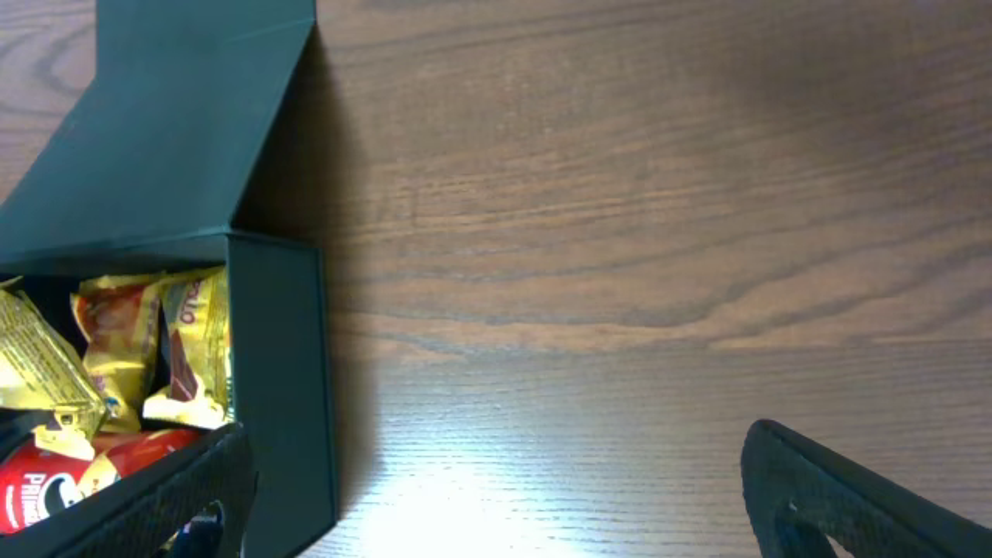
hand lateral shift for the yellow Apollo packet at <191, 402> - left by 7.3 inches
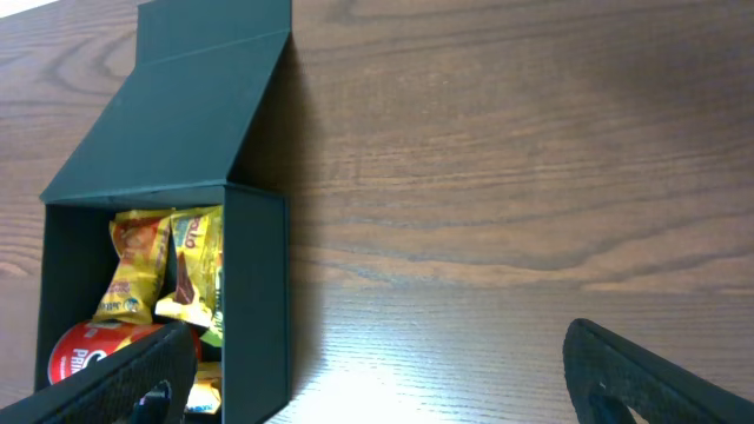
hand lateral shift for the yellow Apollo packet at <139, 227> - left by 8.8 inches
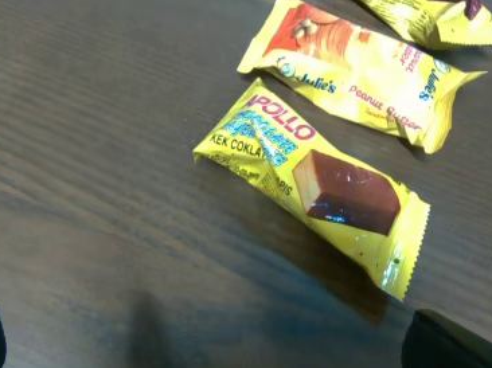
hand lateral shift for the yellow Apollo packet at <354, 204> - right by 2.6 inches
